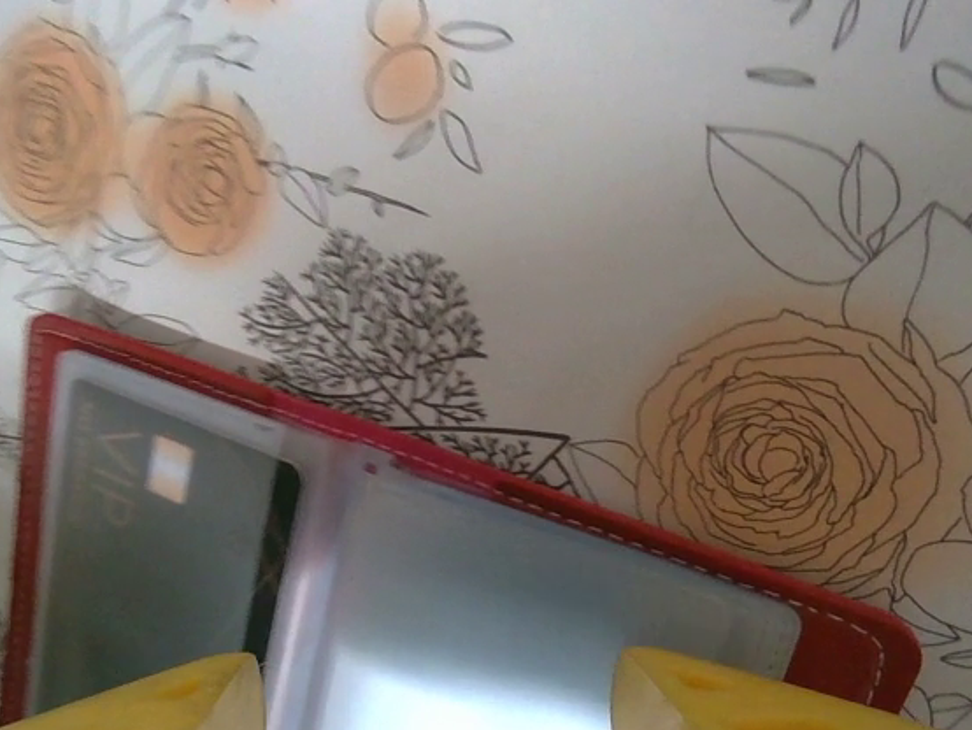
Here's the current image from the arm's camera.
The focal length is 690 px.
- Poking the black card at pixel (172, 513) so it drifts toward the line-drawn rose at pixel (807, 448): left or right side, as the camera sees it?
- left
- If you cropped inward from the left edge of this photo, which would be cut off first, the wallet or the line-drawn rose at pixel (807, 448)?
- the wallet
- Approaching the wallet to sweep it apart from the black card at pixel (172, 513): come at it from the left or right, in camera terms?
- left
